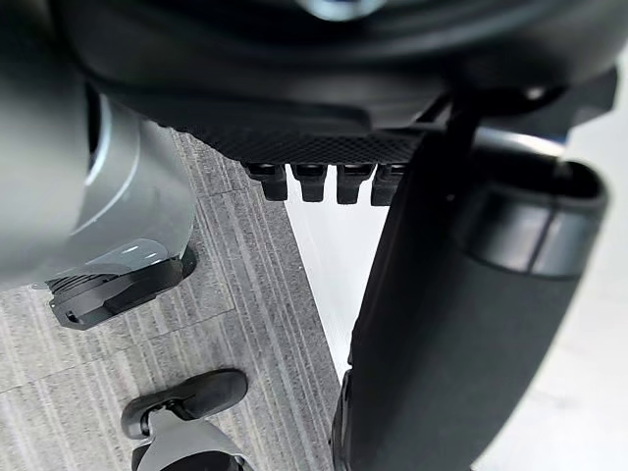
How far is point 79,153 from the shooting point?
0.069 meters

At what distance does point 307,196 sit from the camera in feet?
0.489

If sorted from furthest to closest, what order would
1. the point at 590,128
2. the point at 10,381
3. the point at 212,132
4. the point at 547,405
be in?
1. the point at 10,381
2. the point at 547,405
3. the point at 590,128
4. the point at 212,132

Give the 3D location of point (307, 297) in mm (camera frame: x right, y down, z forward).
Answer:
(-44, 98, 589)

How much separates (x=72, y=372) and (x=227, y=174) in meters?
0.412

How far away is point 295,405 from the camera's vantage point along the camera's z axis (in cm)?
56.5

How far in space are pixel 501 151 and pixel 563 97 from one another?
0.061ft

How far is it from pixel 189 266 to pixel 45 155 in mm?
495

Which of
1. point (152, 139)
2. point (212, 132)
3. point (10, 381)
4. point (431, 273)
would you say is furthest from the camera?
point (10, 381)

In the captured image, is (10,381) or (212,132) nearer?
(212,132)

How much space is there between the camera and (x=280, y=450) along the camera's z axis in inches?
21.58

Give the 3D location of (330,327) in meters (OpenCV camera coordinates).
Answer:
(0.002, 0.148, 0.556)

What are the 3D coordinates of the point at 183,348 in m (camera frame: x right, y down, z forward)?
(-0.253, 0.173, 0.506)

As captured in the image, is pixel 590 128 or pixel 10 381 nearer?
pixel 590 128

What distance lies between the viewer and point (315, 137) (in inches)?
2.73

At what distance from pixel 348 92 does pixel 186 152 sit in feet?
1.885

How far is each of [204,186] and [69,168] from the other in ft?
1.675

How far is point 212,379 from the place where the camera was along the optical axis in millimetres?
504

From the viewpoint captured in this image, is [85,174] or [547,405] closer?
[85,174]

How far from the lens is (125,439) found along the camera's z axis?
1.542 feet

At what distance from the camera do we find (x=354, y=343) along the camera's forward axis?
0.199ft

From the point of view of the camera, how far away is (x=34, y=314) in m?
0.446

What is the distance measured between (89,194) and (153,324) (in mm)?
499
